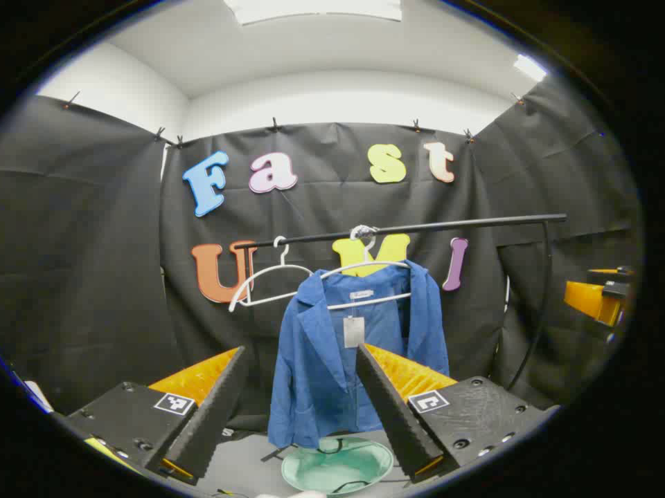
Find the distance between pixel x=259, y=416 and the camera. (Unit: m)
0.795
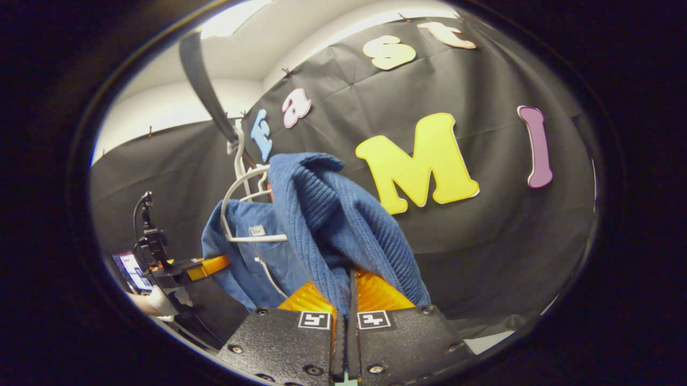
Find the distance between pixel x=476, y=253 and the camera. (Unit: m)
0.416
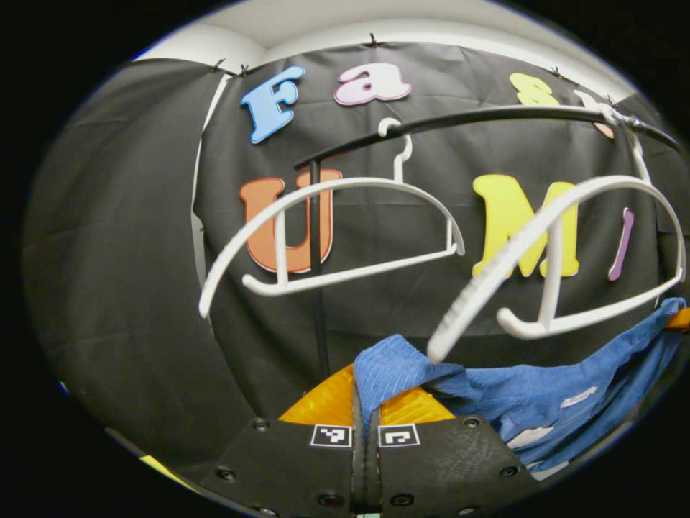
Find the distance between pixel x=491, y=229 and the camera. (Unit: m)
0.463
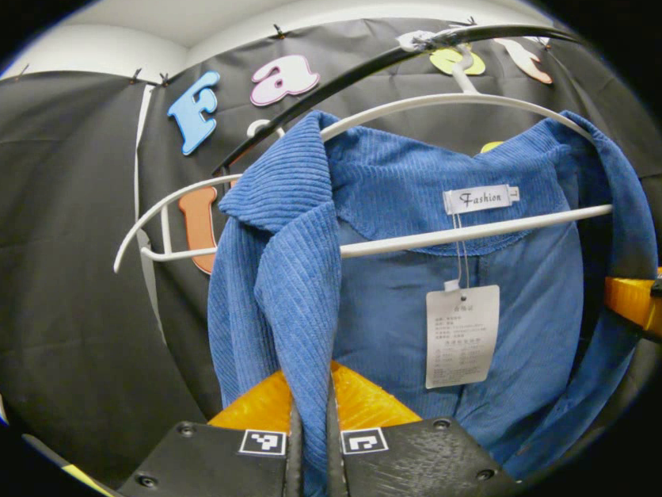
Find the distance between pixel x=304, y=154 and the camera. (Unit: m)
0.119
